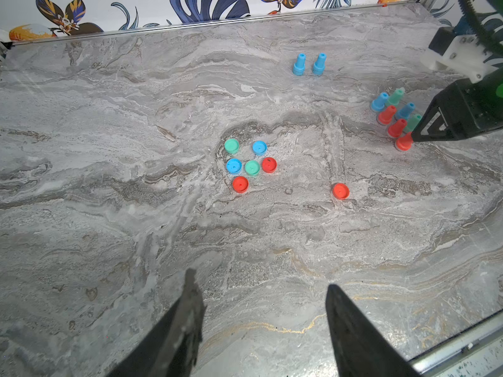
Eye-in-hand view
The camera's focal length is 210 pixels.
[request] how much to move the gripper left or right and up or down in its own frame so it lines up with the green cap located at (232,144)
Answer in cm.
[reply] Left by 5.8 cm / down by 3.5 cm
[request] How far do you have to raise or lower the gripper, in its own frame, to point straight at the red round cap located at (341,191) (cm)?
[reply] Down by 9.6 cm
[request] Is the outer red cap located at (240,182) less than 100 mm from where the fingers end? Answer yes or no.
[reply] No
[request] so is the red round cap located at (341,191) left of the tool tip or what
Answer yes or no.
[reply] No
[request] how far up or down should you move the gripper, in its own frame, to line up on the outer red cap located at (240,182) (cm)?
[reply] Down by 7.7 cm
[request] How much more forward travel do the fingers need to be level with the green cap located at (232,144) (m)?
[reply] About 0.305 m
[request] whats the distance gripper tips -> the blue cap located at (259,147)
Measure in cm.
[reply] About 30.8 cm
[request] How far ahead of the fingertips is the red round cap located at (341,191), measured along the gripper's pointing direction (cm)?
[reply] About 25.1 cm
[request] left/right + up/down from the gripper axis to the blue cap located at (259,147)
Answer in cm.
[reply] Left by 0.8 cm / down by 4.0 cm
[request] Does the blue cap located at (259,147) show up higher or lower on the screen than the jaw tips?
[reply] Higher
